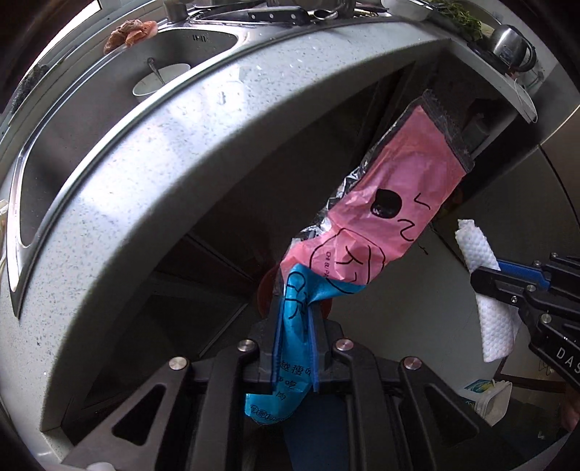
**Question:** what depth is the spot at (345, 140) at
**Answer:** 39.9 cm.

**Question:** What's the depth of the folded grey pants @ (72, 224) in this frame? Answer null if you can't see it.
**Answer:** null

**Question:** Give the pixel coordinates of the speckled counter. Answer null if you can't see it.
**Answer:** (144, 174)

